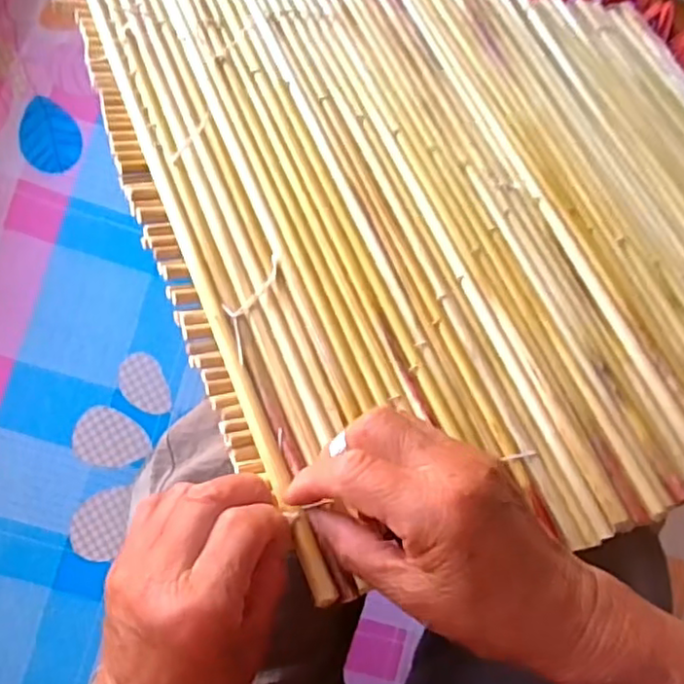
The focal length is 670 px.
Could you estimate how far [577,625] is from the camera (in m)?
0.250

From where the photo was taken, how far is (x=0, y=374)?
690 mm

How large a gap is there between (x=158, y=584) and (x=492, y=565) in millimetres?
125

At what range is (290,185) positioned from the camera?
16.29 inches

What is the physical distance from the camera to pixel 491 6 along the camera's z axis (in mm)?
599

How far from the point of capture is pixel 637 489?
1.198 ft

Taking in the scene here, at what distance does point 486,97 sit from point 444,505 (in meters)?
0.363

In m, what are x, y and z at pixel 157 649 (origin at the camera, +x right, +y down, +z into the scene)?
(-0.070, 0.117, 0.228)

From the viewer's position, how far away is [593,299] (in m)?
0.439

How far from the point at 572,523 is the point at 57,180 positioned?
65.2cm

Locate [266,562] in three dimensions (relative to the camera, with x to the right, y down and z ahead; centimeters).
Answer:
(-3.4, 9.6, 27.0)

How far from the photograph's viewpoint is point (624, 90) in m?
0.590

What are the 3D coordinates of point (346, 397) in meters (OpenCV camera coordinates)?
(-0.001, 0.033, 0.342)

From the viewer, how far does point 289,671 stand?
330 millimetres

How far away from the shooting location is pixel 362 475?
0.256 meters
